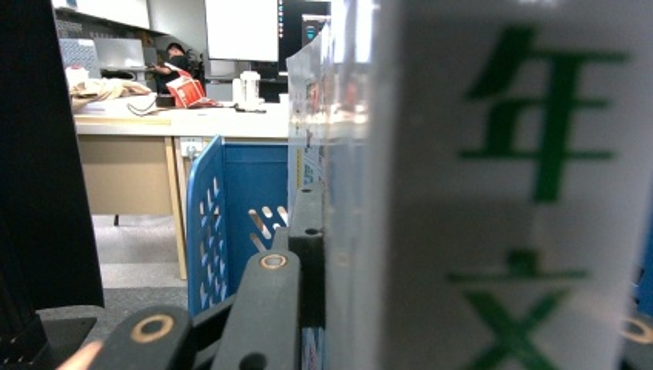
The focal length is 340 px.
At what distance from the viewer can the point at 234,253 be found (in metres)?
0.252

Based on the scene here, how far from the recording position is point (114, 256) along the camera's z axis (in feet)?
5.575

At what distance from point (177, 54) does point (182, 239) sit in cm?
435.0

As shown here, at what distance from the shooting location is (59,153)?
96.3 cm

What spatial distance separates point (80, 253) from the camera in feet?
3.542

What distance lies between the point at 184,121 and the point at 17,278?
0.733 meters

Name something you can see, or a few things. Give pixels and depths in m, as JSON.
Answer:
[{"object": "wooden desk", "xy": [131, 161], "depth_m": 1.335}]

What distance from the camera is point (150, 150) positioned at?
4.358 ft

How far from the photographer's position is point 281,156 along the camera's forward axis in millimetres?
232

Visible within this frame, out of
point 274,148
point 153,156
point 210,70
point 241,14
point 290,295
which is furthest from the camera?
point 210,70

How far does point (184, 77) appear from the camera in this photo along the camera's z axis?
1.595 metres

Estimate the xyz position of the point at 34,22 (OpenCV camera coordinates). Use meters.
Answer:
(-0.744, -0.417, 0.849)

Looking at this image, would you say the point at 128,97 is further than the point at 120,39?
No

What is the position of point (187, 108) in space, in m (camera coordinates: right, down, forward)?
(-0.643, -0.356, 1.541)

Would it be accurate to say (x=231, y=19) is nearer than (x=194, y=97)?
No

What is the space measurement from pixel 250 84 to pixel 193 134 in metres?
0.392

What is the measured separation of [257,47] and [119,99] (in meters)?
2.466

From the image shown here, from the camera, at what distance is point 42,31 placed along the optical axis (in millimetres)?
858
